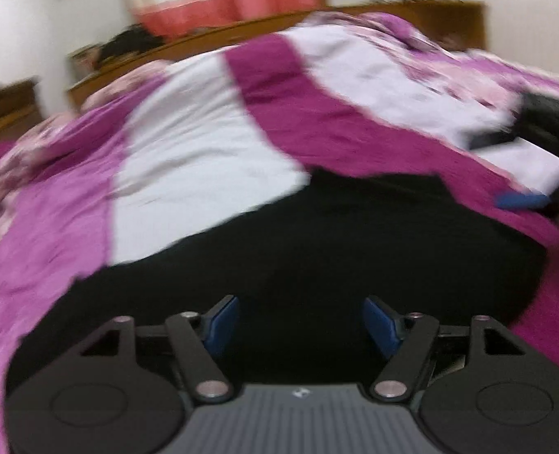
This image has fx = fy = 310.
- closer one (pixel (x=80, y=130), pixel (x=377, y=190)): pixel (x=377, y=190)
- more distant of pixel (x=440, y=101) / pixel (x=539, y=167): pixel (x=440, y=101)
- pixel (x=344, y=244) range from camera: 251 millimetres
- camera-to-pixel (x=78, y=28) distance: 1871 millimetres
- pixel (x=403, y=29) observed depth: 949 millimetres
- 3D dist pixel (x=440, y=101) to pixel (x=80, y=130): 911 millimetres
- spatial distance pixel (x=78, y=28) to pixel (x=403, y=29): 2728 millimetres
